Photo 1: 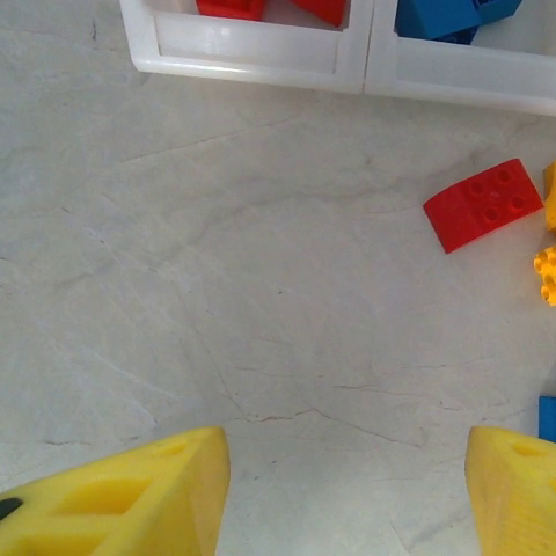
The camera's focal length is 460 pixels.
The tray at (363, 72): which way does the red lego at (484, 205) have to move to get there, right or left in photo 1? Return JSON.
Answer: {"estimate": "left"}
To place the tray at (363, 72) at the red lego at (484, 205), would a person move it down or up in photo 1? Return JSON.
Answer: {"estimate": "down"}
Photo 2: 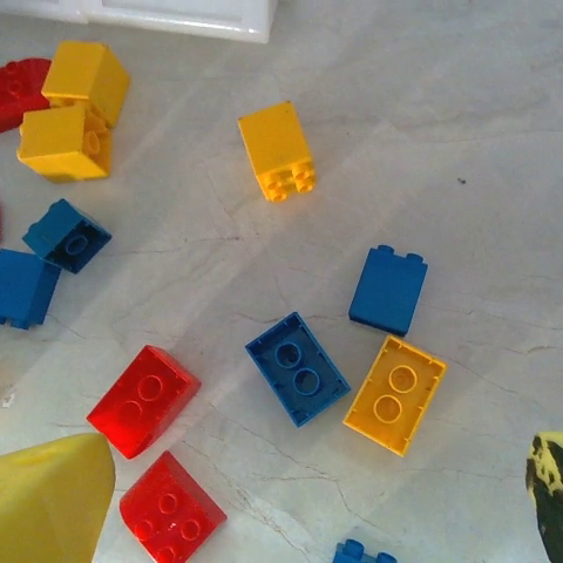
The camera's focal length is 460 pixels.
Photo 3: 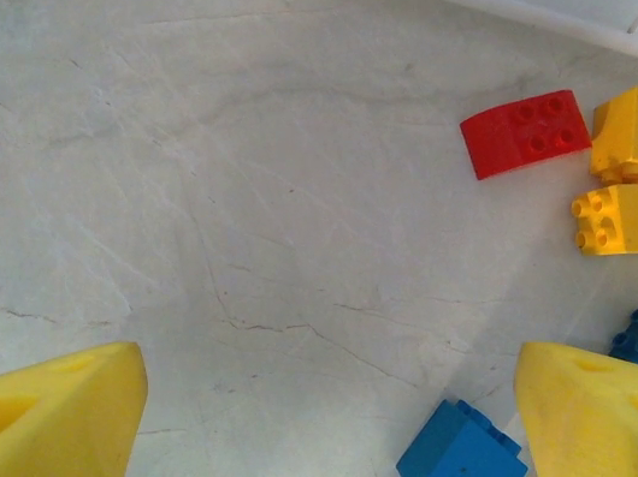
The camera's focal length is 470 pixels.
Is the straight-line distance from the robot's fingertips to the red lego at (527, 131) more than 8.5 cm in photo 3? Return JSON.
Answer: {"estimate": true}
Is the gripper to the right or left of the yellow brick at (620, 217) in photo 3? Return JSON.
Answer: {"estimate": "left"}
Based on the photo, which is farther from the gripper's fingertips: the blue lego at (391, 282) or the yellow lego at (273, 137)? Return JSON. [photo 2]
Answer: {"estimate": "yellow lego"}
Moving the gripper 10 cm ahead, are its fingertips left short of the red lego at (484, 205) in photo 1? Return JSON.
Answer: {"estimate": true}
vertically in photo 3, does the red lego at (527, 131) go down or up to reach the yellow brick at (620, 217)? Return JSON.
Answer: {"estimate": "down"}
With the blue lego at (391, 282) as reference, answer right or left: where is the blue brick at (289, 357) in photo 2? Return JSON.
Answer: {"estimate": "left"}
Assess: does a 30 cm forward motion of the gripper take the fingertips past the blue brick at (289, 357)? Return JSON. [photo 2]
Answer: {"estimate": true}
